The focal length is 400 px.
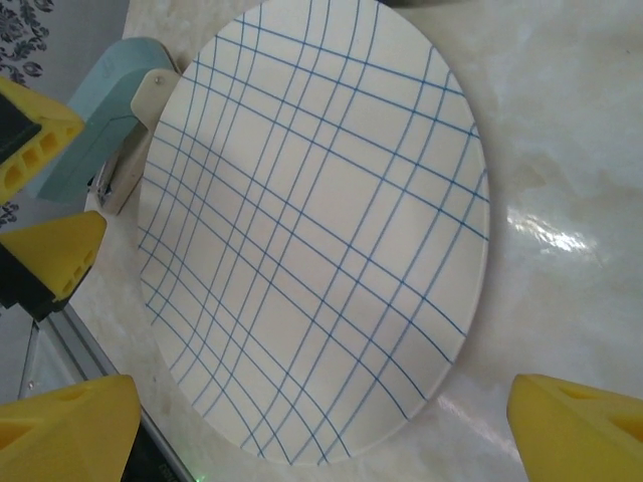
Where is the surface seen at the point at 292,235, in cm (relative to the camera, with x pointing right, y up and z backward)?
(-1.6, 0.5, -22.1)

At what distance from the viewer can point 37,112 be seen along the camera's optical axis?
0.553 feet

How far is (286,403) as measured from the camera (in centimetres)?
22.1

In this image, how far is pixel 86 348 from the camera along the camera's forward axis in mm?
385

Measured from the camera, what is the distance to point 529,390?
0.086m

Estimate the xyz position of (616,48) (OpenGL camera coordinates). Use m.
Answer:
(0.100, 0.067, -0.133)

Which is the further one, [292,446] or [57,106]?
[292,446]

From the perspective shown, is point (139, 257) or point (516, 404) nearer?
point (516, 404)

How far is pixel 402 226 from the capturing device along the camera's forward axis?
0.180 meters

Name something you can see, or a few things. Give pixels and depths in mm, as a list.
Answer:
- plate [322, 231]: 208 mm

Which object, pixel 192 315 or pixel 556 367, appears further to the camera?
pixel 192 315

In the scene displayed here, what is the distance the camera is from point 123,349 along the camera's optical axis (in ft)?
1.105

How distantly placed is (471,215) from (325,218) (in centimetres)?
7.5

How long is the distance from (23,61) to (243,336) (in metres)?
0.345

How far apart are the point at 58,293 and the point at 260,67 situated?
0.190 meters

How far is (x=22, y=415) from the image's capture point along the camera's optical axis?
70mm

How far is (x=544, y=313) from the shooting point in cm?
14.5

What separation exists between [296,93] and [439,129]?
3.51 inches
